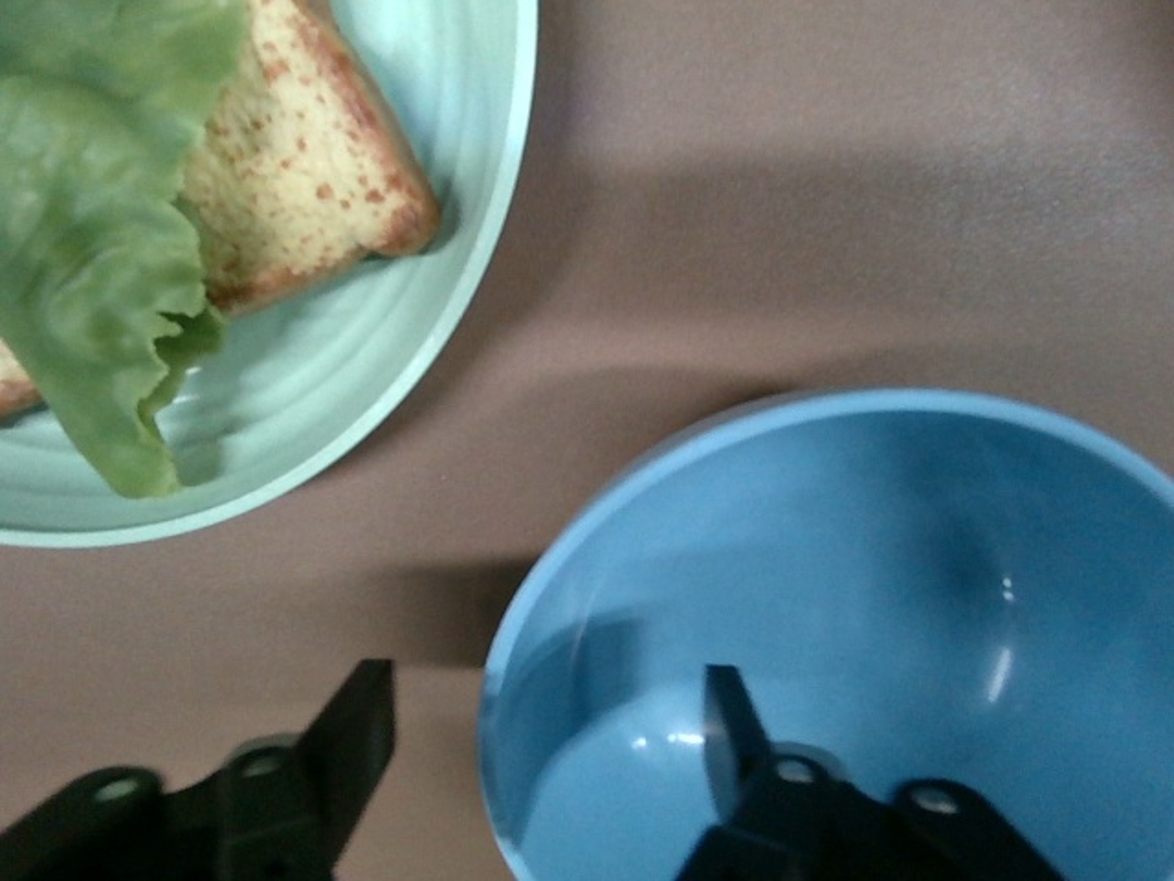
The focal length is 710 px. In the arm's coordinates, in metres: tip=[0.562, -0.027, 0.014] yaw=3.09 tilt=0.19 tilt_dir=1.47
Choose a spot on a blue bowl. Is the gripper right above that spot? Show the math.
Blue bowl: pixel (861, 606)
Spot straight below the gripper: (548, 717)
Gap right in the picture ≈ 0.075 m
Gap up in the picture ≈ 0.020 m
Picture right, in the arm's axes = (cos(yaw), sin(yaw)) = (cos(3.09), sin(3.09)) = (-0.999, 0.052)
Picture up, in the arm's axes = (-sin(yaw), cos(yaw)) = (-0.052, -0.999)
Move = gap right · picture right + gap up · picture up = 0.075 · (-0.999, 0.052) + 0.020 · (-0.052, -0.999) = (-0.076, -0.016) m
Goal = tip + move = (0.562, -0.027) + (-0.076, -0.016) = (0.486, -0.043) m
Distance to move = √((-0.076)² + (-0.016)²) = 0.078 m
Lined up (within 0.02 m)? 0.078 ≥ 0.02, so no
